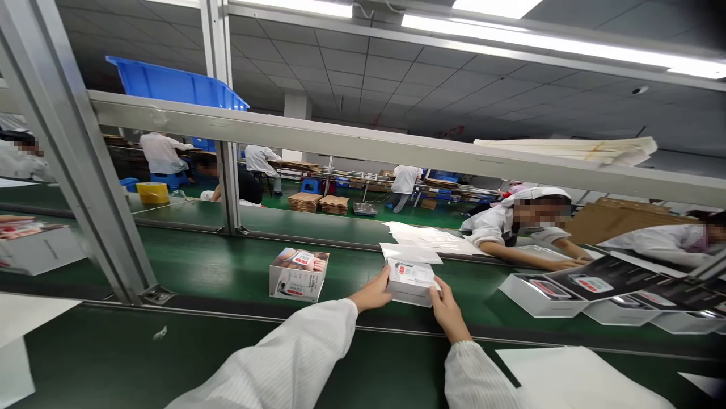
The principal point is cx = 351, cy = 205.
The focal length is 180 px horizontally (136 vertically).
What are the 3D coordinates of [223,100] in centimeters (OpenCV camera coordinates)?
(-22.0, -24.0, 30.7)

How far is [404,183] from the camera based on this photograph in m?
3.458

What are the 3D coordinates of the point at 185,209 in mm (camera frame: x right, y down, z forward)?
(-1056, 33, 1132)

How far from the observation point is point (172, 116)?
25.0cm

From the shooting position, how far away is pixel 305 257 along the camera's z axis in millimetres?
444

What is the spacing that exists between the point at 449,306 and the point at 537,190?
0.954 metres

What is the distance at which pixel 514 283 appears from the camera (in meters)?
0.560

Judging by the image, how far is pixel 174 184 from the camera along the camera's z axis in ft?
12.915

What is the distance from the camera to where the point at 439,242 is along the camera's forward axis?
2.871ft

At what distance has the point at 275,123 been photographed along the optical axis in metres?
0.247

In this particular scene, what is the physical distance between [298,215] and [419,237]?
97.40 inches

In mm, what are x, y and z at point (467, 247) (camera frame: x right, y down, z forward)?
(570, 275, 873)

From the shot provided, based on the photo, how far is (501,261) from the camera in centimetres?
80.5

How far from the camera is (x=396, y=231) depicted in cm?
96.3

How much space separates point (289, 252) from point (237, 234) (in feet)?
1.282
